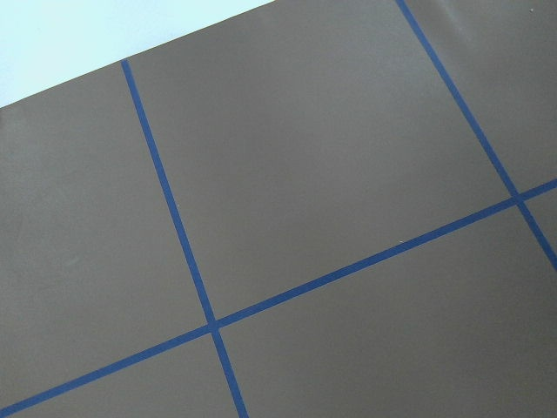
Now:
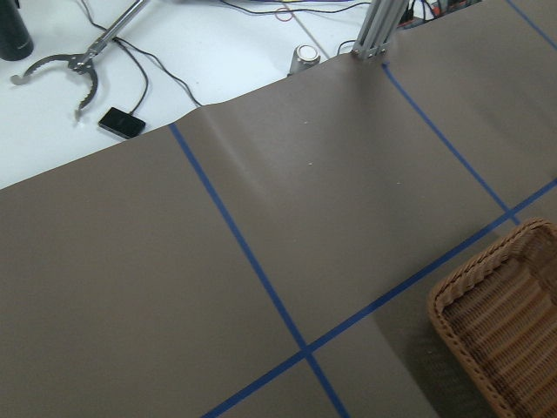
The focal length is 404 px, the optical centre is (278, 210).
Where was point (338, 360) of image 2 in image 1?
[547, 215]
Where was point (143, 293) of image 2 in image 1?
[347, 128]
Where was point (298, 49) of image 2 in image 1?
out of view
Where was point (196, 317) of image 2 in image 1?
[398, 155]
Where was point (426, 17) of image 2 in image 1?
out of view
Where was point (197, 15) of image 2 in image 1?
out of view
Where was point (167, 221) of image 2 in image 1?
[371, 62]
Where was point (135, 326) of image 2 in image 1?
[339, 156]
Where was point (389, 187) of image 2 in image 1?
out of view
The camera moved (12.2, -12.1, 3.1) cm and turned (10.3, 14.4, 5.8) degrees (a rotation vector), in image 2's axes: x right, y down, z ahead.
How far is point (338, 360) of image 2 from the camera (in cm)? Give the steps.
In image 1: (547, 215)
Lens distortion: small
With the camera's turn undone = (547, 215) rotated by (-10.3, -14.4, -5.8) degrees = (424, 264)
Shift in y = 264 - 360 = -96 px
Pixels from centre = 264 - 210 = 54 px
Depth = (focal length × move down - pixels from centre × move ahead) / shift = (404 × (-12.1) - 54 × 3.1) / (-96) = (-4888.4 - 167.4) / (-96) = -5055.8 / (-96) = 52.7 cm
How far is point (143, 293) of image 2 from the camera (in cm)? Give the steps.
In image 1: (347, 128)
Lens distortion: small
With the camera's turn undone = (347, 128) rotated by (-10.3, -14.4, -5.8) degrees = (240, 201)
Shift in x = 240 - 143 = 97 px
Pixels from centre = 240 - 278 = -38 px
Depth = (focal length × move right - pixels from centre × move ahead) / shift = (404 × 12.2 - (-38) × 3.1) / 97 = (4928.8 - (-117.8)) / 97 = 5046.6 / 97 = 52.0 cm
